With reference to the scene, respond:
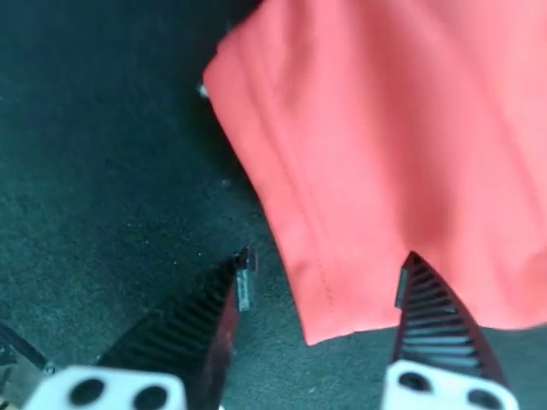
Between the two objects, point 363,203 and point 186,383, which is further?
point 363,203

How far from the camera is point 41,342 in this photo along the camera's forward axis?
17.9 centimetres

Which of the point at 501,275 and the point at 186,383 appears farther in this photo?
the point at 501,275

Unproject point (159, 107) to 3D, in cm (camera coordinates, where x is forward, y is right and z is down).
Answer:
(12.4, -3.9, -3.1)

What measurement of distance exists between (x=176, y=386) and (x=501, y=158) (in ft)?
0.392

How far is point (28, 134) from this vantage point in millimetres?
129

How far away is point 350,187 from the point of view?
137 millimetres

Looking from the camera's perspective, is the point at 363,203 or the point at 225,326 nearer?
the point at 225,326

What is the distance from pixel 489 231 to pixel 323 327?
0.073m

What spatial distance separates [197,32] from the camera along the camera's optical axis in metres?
0.113

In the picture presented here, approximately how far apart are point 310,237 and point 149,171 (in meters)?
0.062

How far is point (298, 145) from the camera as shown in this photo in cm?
12.7

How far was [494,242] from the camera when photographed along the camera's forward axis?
0.466ft

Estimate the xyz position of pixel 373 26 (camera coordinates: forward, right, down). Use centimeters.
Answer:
(11.0, 2.6, -5.1)

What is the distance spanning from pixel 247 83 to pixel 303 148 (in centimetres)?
2.7

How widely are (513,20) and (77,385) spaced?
14.0 cm

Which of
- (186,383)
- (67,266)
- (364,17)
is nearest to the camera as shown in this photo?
(186,383)

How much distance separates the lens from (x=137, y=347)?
86mm

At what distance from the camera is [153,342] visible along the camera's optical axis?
0.088 m

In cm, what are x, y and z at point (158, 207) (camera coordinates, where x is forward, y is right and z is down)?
(14.1, -4.5, 0.1)

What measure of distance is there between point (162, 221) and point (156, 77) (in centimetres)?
5.2

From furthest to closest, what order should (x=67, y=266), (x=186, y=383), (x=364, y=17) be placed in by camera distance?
1. (x=67, y=266)
2. (x=364, y=17)
3. (x=186, y=383)

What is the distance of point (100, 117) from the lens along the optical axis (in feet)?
0.413
